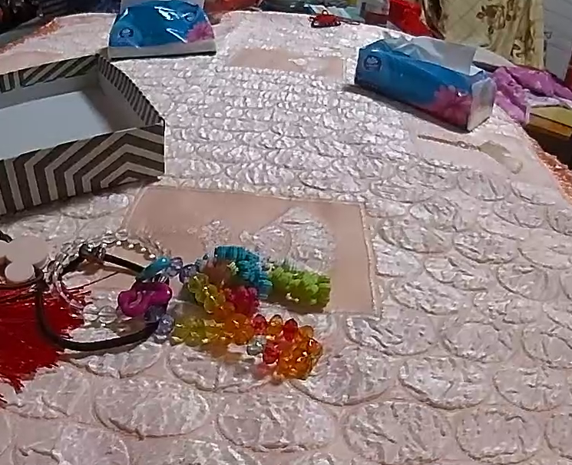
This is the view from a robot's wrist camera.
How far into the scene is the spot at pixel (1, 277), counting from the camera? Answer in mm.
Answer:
Around 207 mm.
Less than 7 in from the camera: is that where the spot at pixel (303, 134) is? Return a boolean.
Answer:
false
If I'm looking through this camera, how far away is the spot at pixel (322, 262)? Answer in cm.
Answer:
It's roughly 24.3 cm from the lens.
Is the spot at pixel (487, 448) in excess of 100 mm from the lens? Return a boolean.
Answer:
true
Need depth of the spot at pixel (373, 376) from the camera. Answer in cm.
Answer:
Around 18.5 cm.
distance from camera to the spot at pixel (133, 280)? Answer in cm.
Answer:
The spot at pixel (133, 280) sits about 21.6 cm away.
